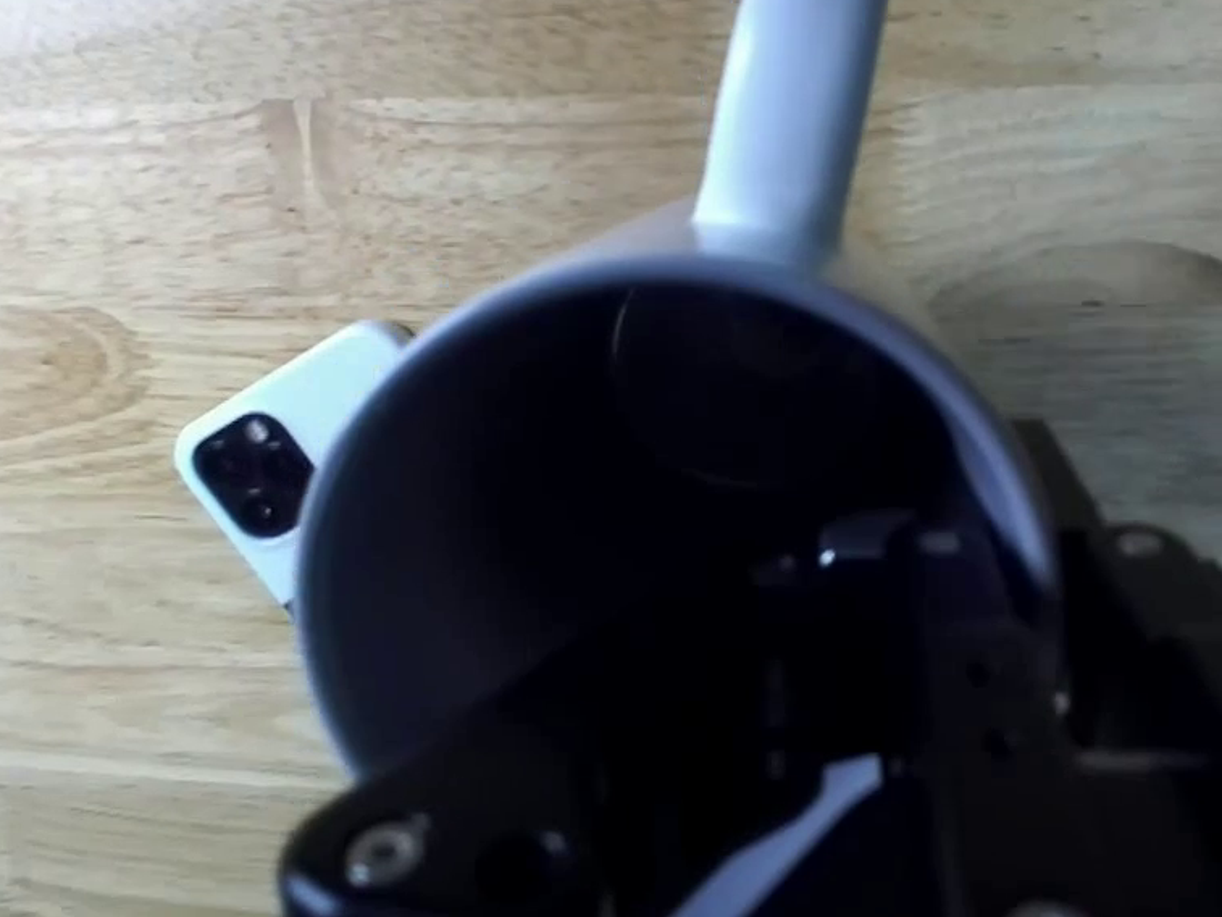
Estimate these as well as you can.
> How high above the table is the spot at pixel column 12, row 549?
About 0 mm
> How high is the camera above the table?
About 273 mm
